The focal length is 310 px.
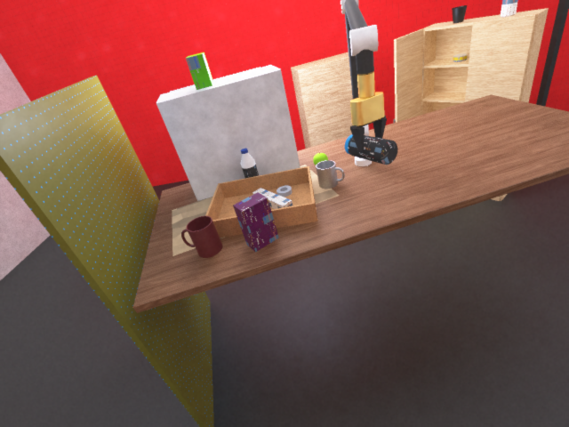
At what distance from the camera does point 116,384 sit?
1.70 metres

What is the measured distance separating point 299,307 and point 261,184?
0.89 meters

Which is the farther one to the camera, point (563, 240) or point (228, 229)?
point (563, 240)

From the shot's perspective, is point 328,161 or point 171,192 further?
point 171,192

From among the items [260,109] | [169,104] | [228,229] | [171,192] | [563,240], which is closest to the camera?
[228,229]

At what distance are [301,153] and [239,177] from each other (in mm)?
393

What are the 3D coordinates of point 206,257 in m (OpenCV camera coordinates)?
(-0.263, 0.149, 1.051)

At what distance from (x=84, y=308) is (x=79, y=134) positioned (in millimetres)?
1775

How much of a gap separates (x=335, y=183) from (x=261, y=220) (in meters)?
0.42

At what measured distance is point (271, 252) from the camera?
1006mm

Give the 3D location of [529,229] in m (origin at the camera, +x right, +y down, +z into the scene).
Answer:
(1.575, 0.106, 2.003)

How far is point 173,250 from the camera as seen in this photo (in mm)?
1131

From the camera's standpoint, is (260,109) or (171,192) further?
(171,192)

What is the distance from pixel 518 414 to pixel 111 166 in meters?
1.84

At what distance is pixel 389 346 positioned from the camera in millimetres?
1555

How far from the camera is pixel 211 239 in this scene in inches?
40.36

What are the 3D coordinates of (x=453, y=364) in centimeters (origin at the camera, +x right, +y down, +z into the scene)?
(77.3, 68.8, 142.2)

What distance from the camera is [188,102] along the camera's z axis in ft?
3.97

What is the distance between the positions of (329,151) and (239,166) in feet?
1.56

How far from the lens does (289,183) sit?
4.401 feet

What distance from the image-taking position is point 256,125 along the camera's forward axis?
1319 mm

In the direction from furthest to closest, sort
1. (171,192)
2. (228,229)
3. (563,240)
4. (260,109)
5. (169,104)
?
(563,240), (171,192), (260,109), (169,104), (228,229)

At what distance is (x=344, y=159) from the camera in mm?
1459
